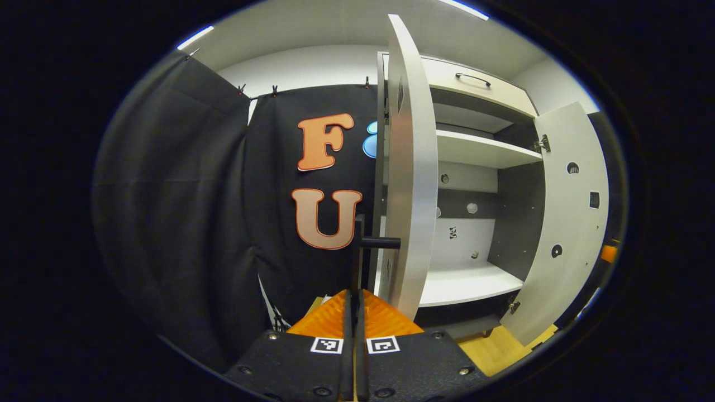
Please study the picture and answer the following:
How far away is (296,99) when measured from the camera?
2.677 ft

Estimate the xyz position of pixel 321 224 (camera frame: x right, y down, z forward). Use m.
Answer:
(-0.165, 0.114, 0.845)

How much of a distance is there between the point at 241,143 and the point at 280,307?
112.6cm

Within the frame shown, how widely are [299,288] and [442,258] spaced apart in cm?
78.3

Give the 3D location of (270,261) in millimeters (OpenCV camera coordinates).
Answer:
(-454, 343, 828)

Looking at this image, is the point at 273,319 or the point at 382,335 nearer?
the point at 382,335

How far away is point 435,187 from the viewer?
0.097m

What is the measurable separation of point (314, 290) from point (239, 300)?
433 mm

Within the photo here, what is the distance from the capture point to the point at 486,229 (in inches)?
23.90

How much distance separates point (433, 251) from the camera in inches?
24.99

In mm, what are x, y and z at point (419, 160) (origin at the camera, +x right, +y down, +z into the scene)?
(37, -29, 97)

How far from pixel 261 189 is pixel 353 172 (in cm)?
47.2

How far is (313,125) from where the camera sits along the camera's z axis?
2.683ft

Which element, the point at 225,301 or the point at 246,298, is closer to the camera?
the point at 225,301

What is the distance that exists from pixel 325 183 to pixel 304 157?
186 millimetres

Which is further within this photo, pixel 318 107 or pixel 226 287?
pixel 318 107

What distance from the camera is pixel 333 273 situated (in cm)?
86.6

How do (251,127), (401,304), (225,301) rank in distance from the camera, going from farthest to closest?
(251,127), (225,301), (401,304)

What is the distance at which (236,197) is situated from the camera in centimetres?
72.0

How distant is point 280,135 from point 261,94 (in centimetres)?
43.9

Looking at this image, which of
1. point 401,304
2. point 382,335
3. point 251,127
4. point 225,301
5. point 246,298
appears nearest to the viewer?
point 382,335

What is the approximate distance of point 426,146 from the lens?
9.6 cm

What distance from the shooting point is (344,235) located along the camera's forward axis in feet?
2.760
